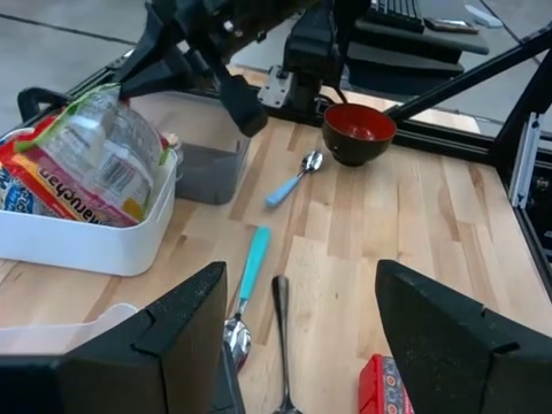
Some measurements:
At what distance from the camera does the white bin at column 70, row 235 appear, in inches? The white bin at column 70, row 235 sits about 13.6 in away.
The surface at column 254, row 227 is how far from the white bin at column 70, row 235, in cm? Looks like 20.9 cm.
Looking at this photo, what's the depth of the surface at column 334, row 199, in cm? I'd estimate 53.6 cm.
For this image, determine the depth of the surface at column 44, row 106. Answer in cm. 59.3 cm or so.
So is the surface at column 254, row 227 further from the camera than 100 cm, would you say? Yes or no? No.
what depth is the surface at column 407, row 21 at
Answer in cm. It's about 99.4 cm away.
